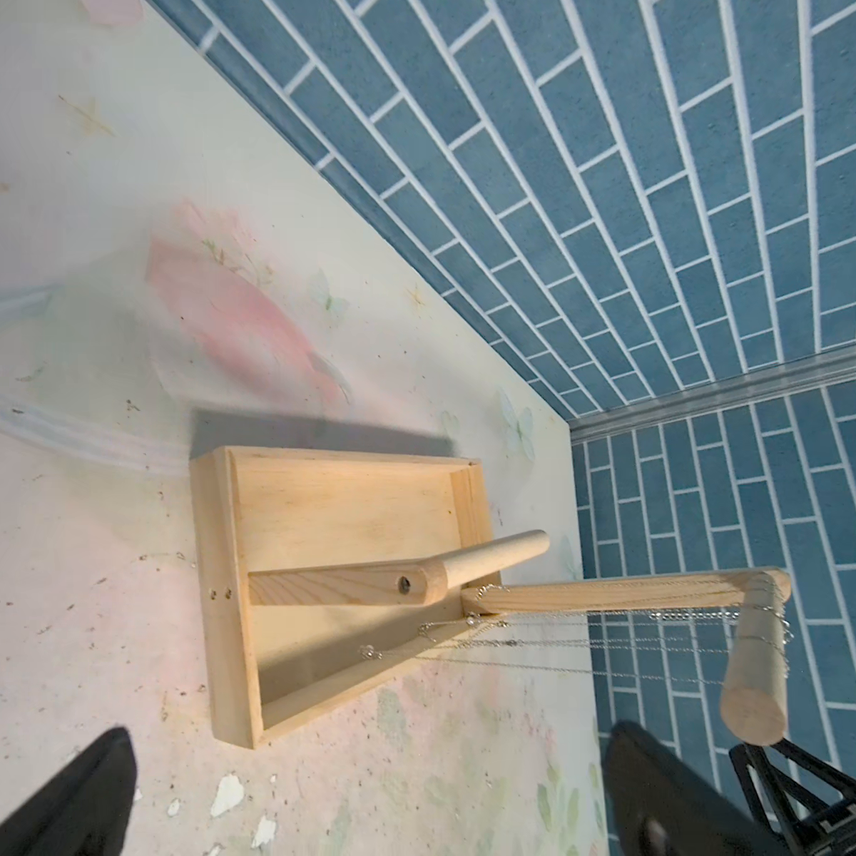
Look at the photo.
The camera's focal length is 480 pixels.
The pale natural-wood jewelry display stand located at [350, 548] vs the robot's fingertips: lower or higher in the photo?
Higher.
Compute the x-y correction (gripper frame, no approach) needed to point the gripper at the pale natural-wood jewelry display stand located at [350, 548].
0.016 meters to the left and 0.141 meters down.
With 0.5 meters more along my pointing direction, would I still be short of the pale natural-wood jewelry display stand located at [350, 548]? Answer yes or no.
No.
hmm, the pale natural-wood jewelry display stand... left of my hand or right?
Left!
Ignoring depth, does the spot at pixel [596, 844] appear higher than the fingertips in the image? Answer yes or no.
No.
